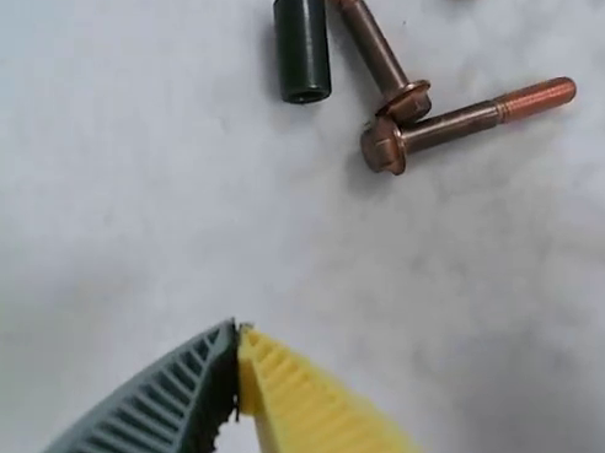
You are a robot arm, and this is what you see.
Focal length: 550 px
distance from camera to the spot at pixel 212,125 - 203mm
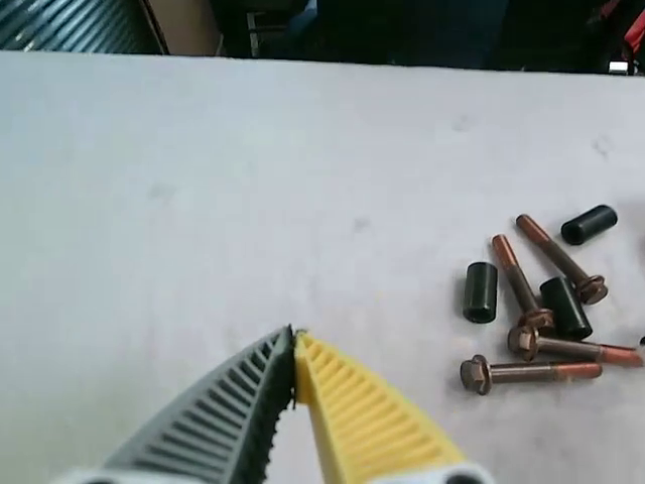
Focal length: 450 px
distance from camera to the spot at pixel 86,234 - 329mm
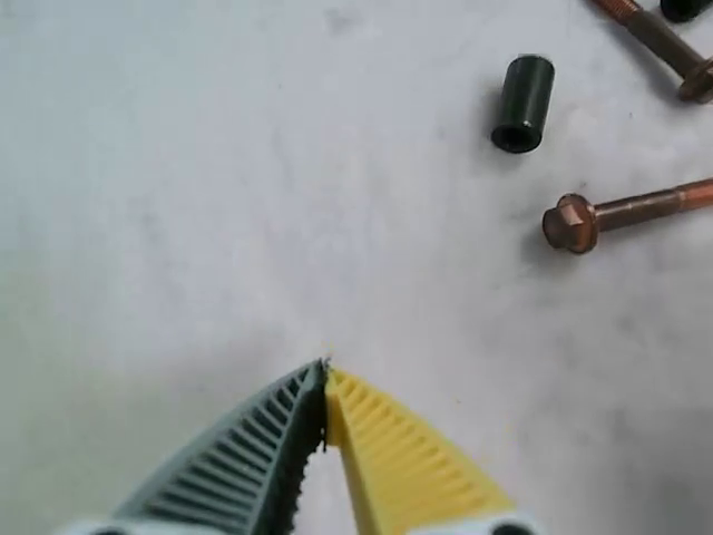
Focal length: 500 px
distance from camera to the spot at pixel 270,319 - 165mm
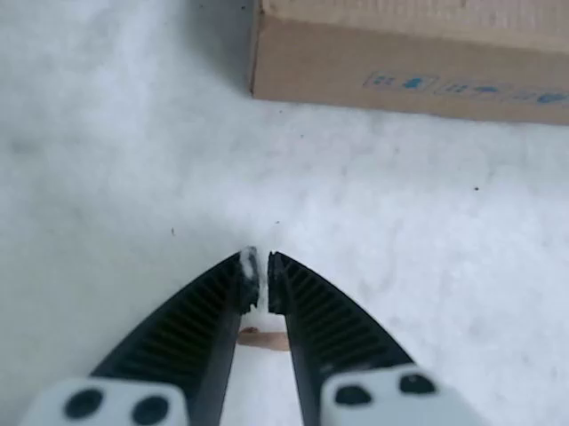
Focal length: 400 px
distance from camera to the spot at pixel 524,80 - 140mm
